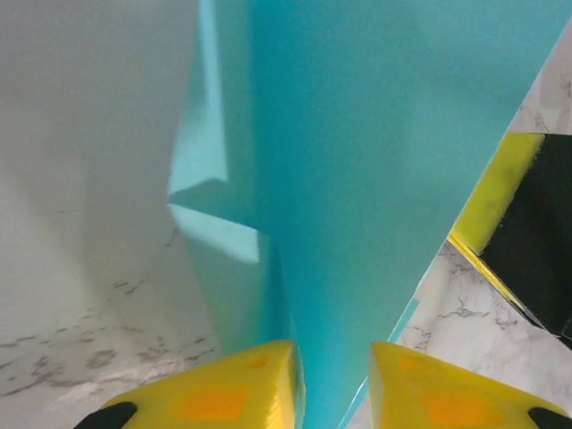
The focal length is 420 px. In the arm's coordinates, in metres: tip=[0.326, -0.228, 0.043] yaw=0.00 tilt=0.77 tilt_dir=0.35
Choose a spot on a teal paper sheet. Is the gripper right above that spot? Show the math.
Teal paper sheet: pixel (283, 202)
Where the gripper would land: (257, 314)
Offset right in the picture ≈ 0.006 m
Offset up in the picture ≈ 0.032 m
Picture right, in the arm's axes = (cos(yaw), sin(yaw)) = (cos(0.00), sin(0.00)) = (1.000, 0.000)
Picture up, in the arm's axes = (-sin(yaw), cos(yaw)) = (0.000, 1.000)
Move = offset right · picture right + offset up · picture up = 0.006 · (1.000, 0.000) + 0.032 · (0.000, 1.000) = (0.006, 0.032) m
Goal = tip + move = (0.326, -0.228) + (0.006, 0.032) = (0.332, -0.196) m
Length of the move = √(0.006² + 0.032²) = 0.033 m
Lined up (within 0.02 m)? 0.033 ≥ 0.02, so no
